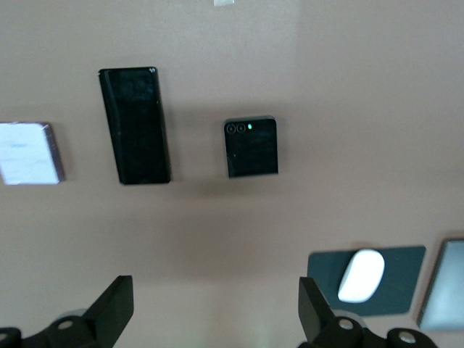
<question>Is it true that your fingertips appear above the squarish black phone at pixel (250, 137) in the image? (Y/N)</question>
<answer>N</answer>
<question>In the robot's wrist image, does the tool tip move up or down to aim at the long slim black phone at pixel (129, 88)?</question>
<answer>up</answer>
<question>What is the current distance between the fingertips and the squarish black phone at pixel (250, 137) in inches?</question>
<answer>9.7 inches</answer>
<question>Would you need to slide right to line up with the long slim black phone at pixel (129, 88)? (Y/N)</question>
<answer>N</answer>
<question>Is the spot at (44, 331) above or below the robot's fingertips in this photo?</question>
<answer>below</answer>
